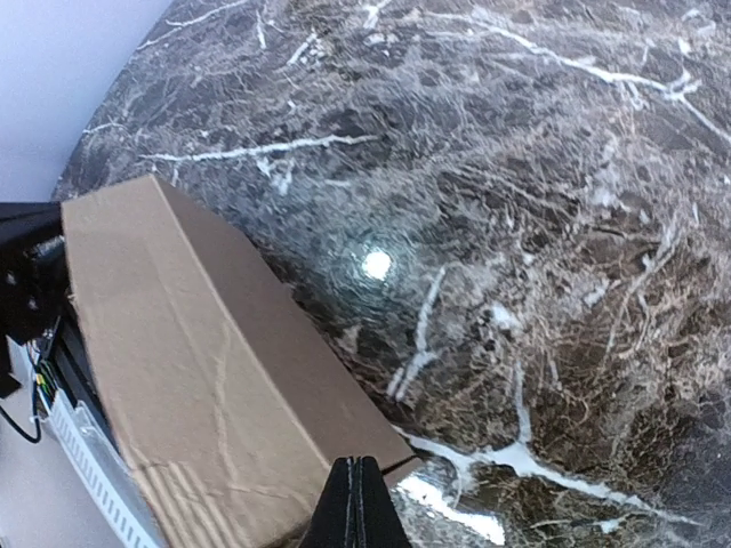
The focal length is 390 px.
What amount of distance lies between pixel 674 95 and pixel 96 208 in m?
0.315

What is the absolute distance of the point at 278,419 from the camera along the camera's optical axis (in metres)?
0.108

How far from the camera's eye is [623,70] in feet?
0.575

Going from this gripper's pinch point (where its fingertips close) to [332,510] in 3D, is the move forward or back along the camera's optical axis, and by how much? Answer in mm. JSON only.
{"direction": "back", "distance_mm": 26}

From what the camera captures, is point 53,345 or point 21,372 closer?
point 53,345

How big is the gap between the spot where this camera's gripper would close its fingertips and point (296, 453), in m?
0.018

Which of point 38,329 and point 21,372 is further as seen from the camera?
point 21,372

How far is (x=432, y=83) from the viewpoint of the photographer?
229mm

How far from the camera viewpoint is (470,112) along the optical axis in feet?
0.694

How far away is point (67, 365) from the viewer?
0.327 m

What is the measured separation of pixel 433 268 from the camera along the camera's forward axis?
196 mm

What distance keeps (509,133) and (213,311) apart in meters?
0.178

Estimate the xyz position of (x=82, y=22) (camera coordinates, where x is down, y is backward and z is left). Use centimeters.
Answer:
(-41.3, -43.8, 44.4)

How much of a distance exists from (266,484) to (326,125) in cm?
22.8

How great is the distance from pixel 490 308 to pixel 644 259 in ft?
0.267

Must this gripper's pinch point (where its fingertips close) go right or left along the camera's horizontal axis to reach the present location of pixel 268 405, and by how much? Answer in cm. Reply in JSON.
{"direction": "left", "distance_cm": 2.6}

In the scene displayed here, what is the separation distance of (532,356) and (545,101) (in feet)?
0.472

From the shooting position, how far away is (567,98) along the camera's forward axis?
187 mm

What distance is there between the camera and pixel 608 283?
6.16 inches

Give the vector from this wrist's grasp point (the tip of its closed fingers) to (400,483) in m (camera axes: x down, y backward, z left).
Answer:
(0.050, -0.079, -0.022)

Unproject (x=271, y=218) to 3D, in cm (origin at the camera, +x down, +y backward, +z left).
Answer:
(-3.7, -25.2, 5.5)

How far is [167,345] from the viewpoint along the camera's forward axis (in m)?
0.118

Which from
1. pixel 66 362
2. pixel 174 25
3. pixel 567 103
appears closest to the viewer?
pixel 567 103

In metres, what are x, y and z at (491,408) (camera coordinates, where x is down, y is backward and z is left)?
(0.061, -0.165, -0.063)

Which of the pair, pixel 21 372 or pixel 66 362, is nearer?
pixel 66 362

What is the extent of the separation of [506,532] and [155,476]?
0.150 meters

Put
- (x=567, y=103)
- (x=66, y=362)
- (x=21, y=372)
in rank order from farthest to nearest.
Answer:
(x=21, y=372) > (x=66, y=362) > (x=567, y=103)
